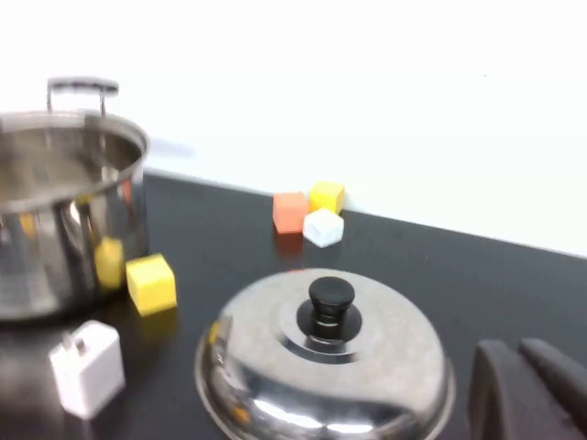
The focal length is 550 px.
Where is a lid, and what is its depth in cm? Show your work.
Position in the image: (318, 353)
Endpoints: (196, 354), (443, 354)
Size in pixels = 443 - 196 = 247 px
Real size ~ 20.7 cm
Depth = focal length * real size / size in pixels = 550 * 20.7 / 247 = 46.1 cm
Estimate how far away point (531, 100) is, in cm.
59.7
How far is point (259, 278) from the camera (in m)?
0.576
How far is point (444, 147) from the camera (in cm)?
65.6
